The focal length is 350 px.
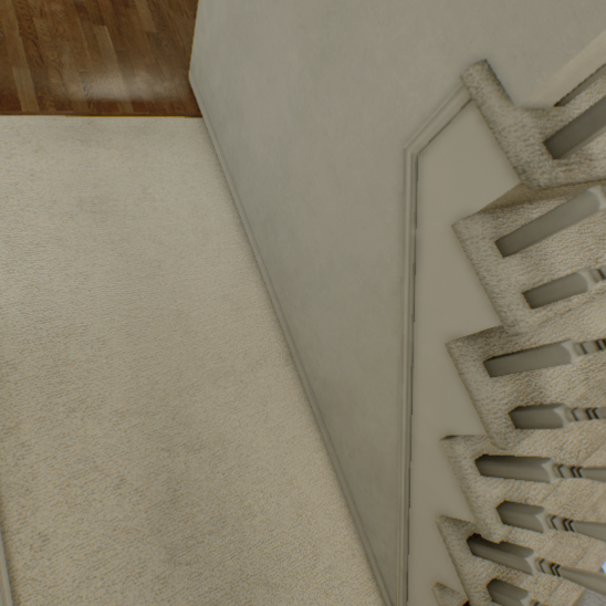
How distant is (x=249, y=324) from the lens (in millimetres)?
1843

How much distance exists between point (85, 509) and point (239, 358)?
82 centimetres

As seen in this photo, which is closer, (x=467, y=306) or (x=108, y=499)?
(x=467, y=306)

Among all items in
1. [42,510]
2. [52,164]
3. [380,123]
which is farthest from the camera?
[52,164]

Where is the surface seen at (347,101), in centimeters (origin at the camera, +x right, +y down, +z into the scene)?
(14, -63, 108)

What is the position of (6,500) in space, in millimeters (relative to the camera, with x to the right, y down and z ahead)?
(-1055, 698, 1269)

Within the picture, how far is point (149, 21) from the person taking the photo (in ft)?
7.40

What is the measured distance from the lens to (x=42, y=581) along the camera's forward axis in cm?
124

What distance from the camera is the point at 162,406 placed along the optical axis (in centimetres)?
156

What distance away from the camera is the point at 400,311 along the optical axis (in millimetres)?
1094

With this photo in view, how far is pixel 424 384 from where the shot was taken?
110cm

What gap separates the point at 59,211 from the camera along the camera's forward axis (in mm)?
1651

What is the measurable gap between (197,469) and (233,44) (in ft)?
6.31

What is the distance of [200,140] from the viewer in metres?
2.10

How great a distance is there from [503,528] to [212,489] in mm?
1094

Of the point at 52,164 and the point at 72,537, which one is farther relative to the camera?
the point at 52,164

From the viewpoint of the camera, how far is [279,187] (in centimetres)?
157

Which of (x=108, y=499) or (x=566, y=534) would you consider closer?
(x=108, y=499)

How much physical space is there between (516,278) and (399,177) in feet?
1.33

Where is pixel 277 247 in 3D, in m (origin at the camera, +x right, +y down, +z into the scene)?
(-0.13, -0.28, 1.73)

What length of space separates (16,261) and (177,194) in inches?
31.7

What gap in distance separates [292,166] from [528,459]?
4.10 ft

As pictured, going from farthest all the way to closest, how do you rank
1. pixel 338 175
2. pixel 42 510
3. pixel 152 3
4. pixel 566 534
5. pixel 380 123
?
pixel 152 3 > pixel 566 534 > pixel 42 510 > pixel 338 175 > pixel 380 123
